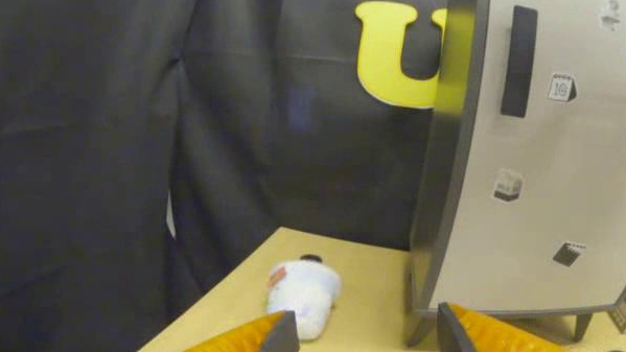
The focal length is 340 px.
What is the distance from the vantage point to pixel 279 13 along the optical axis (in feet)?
2.761

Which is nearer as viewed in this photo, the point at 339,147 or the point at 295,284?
the point at 295,284

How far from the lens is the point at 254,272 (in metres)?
0.761

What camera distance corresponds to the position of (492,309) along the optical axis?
442 mm

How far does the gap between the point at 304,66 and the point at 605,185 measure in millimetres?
772

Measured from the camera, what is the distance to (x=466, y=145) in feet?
1.218

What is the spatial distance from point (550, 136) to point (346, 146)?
0.594m

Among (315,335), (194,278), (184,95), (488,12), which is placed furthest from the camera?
(194,278)

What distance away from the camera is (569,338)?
1.510 ft

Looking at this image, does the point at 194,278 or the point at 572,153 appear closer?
the point at 572,153

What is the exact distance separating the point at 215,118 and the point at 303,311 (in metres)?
0.664

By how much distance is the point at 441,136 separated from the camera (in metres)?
0.508

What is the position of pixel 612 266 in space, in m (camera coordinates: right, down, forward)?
(0.472, 0.190, 0.360)

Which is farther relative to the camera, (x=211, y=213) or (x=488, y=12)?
(x=211, y=213)

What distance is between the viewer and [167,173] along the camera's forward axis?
3.094 ft

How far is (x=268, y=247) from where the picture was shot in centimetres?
89.3

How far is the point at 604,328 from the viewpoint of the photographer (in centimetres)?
44.1

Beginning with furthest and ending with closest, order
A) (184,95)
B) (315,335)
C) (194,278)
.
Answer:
(194,278) → (184,95) → (315,335)

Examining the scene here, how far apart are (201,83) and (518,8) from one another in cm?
85.7

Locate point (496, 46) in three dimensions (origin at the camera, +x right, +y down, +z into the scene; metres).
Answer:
(0.214, -0.172, 0.322)

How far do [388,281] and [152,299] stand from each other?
2.477 feet

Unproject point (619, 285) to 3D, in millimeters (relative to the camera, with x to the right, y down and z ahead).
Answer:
(506, 240, 361)

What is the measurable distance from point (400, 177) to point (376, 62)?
1.177 ft
